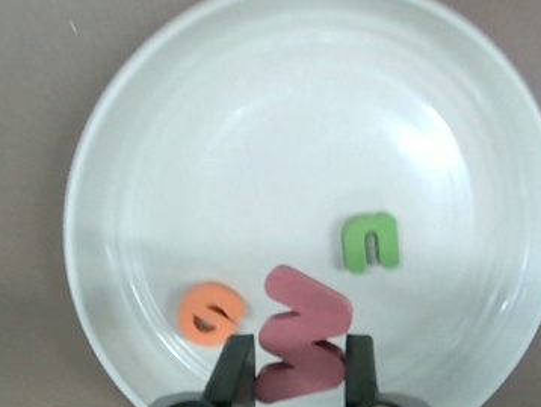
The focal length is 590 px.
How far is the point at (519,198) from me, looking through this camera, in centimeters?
Estimated at 24.2cm.

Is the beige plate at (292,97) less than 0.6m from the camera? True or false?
True

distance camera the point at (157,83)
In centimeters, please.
Estimated at 22.2cm.

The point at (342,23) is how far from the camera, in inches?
About 9.0in from the camera.

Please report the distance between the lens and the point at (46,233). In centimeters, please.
I'd say 24.8cm.

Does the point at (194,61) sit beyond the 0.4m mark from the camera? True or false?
False

